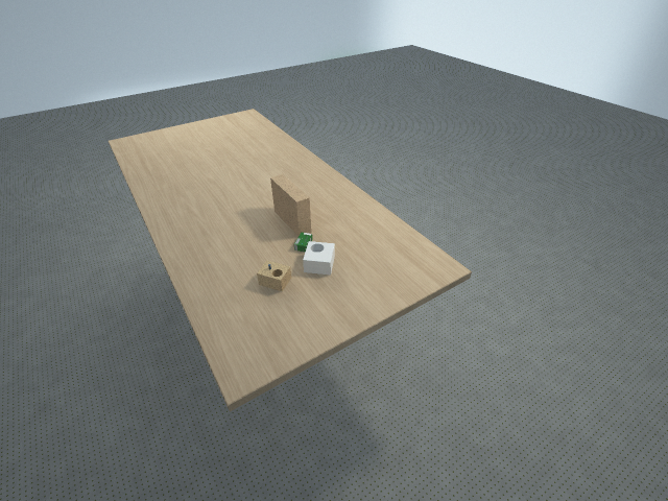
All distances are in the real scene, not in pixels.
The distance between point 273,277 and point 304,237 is 21.3 centimeters.
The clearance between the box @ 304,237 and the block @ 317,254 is 1.3 centimeters.
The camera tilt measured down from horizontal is 40°.
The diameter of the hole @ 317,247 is 4.0 centimeters.
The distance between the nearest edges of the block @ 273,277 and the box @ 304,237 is 11.5 centimeters.
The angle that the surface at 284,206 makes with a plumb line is 0°.
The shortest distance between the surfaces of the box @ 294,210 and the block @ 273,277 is 17.8 centimeters.
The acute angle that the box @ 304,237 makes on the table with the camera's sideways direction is 74°.
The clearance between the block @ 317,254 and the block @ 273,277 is 4.1 centimeters.
